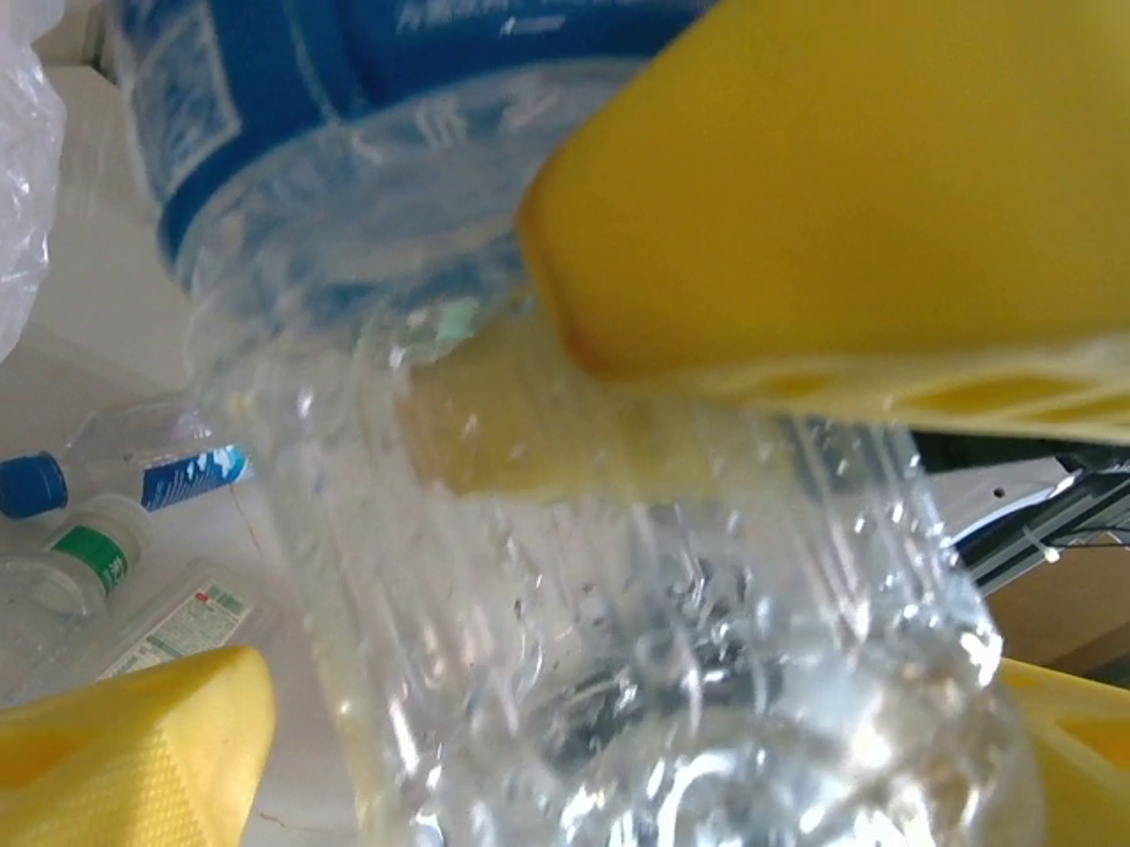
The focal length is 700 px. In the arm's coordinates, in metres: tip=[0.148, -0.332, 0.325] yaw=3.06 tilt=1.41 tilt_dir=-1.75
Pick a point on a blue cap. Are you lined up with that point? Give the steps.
Blue cap: at (32, 486)
Spot straight below the gripper: below the image
Error right in the image ≈ -0.153 m
Error up in the image ≈ 0.200 m
Image right, in the arm's axes = (cos(yaw), sin(yaw)) = (cos(3.06), sin(3.06)) = (-0.997, 0.082)
Image up, in the arm's axes = (-sin(yaw), cos(yaw)) = (-0.082, -0.997)
Move = error right × image right + error up × image up = -0.153 × (-0.997, 0.082) + 0.200 × (-0.082, -0.997) = (0.136, -0.212) m
Goal = tip + move = (0.148, -0.332) + (0.136, -0.212) = (0.284, -0.544) m
Distance to move = √(0.136² + (-0.212)²) = 0.252 m
Lined up (within 0.02 m)? 0.252 ≥ 0.02, so no
